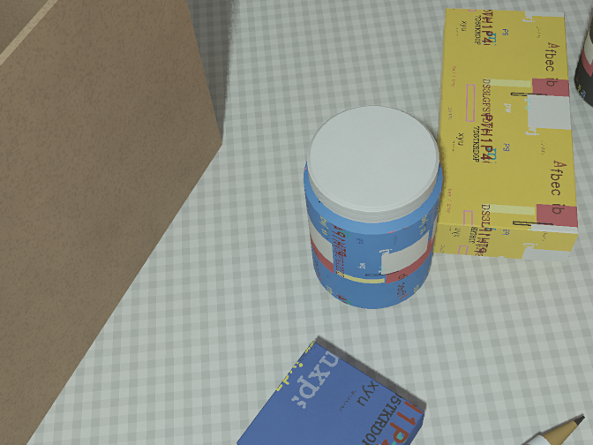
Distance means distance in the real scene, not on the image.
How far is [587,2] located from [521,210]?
0.804ft

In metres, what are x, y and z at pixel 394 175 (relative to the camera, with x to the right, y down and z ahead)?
(0.053, -0.026, 0.434)

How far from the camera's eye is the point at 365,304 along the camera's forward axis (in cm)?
51.1

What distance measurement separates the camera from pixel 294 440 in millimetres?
454

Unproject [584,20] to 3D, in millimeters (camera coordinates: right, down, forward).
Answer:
(232, -163, 645)

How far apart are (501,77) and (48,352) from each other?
35.7 centimetres

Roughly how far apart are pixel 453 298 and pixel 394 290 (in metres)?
0.048

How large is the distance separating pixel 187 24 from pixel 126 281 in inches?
6.83

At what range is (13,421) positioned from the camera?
1.542 ft

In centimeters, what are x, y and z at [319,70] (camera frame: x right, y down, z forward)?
(1.9, -12.1, 63.7)

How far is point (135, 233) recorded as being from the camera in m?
0.527

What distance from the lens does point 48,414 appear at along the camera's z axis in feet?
1.646

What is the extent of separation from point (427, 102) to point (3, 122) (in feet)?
1.109

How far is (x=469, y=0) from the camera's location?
2.185 feet

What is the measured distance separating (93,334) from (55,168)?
14.3cm

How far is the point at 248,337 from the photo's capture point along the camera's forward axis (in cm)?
51.9

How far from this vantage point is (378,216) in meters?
0.429

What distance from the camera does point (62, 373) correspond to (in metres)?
0.502
